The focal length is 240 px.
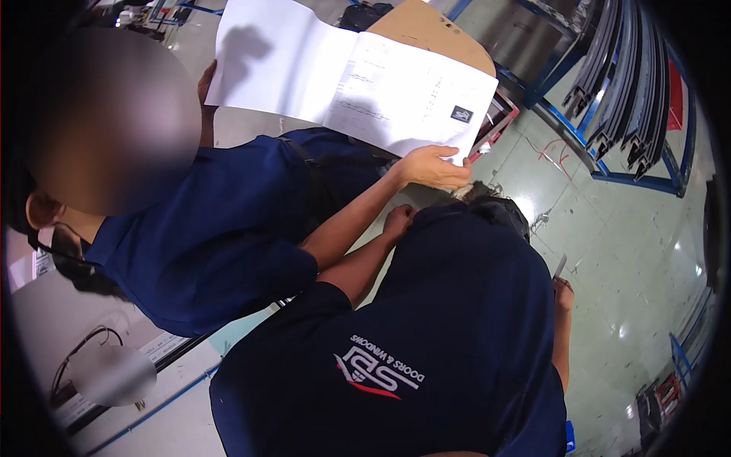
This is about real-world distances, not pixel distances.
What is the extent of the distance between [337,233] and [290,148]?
0.683 feet

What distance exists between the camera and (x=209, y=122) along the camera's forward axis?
418 mm

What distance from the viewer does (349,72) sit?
50.3 cm

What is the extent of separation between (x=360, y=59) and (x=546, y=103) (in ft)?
3.26

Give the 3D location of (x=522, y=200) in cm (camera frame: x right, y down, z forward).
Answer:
(90.5, -18.9, 111.2)

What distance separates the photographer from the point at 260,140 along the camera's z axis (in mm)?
461

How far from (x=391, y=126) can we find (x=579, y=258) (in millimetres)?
1456

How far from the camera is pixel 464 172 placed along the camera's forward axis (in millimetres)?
405

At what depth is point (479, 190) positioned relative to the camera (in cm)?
119.1

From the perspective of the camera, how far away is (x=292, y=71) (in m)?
0.45

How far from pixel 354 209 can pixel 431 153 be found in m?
0.18

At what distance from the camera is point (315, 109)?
1.863ft

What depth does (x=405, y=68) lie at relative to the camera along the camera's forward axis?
484mm

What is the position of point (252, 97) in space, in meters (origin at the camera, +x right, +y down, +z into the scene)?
(-0.245, -0.297, 0.408)

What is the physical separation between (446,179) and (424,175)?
1.75 inches

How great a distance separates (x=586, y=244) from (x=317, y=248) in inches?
63.02

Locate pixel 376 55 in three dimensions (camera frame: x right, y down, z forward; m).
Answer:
(0.031, -0.465, 0.481)

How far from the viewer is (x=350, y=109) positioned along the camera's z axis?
54.6cm
